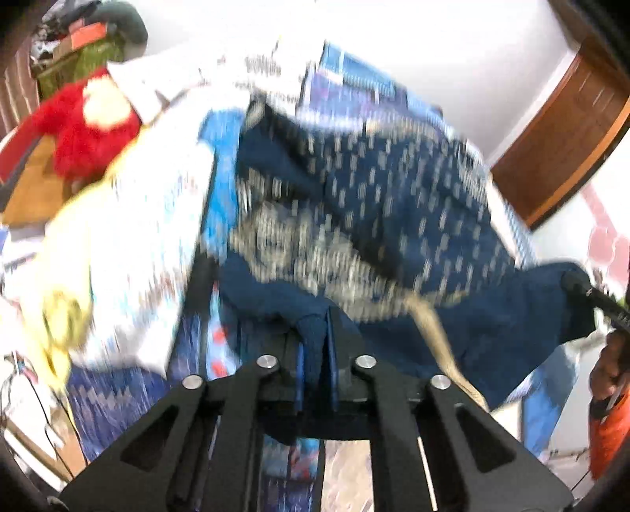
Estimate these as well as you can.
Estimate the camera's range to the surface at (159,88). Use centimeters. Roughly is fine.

32 centimeters.

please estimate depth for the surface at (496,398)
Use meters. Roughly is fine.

0.14 meters.

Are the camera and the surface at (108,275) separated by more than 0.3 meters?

No.

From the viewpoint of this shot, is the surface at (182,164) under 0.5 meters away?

Yes.

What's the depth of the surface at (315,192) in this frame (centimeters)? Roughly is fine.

30 centimeters.

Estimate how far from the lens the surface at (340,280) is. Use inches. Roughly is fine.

10 inches.

